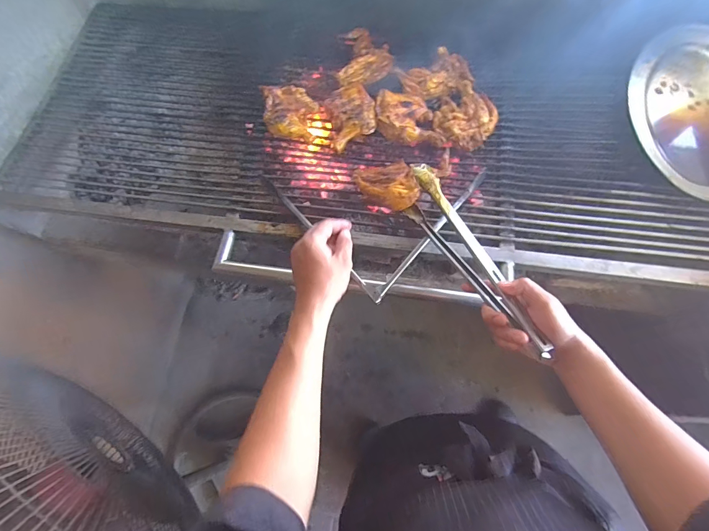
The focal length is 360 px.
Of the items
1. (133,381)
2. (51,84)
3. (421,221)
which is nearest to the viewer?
(421,221)

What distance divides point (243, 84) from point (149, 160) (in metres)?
0.289

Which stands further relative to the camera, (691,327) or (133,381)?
(133,381)

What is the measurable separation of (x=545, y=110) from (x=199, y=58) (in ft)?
2.666

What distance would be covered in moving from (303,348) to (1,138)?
86.7 centimetres

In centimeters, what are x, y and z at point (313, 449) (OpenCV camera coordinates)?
(-4.5, 19.9, 38.5)

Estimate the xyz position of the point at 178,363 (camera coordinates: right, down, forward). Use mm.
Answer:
(-726, 406, 1467)

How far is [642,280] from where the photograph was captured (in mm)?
588

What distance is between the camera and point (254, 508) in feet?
1.004

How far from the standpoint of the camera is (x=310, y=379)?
0.416m

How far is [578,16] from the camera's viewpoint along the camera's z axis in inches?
23.65

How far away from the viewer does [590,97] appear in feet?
2.179

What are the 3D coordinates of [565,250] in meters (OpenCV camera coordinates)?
(0.358, -0.026, 0.603)

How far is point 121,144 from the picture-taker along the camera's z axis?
0.851 m

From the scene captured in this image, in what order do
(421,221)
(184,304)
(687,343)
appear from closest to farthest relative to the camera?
(421,221)
(687,343)
(184,304)

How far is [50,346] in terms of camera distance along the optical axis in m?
1.027

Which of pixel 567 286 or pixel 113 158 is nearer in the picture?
pixel 567 286

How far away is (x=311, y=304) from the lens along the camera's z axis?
17.32 inches

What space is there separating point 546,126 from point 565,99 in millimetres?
58

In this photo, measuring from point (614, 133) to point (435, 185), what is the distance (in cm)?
37.6

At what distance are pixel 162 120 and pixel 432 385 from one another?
1255 millimetres

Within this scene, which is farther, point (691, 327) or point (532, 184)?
point (691, 327)

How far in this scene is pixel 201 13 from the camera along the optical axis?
911 mm
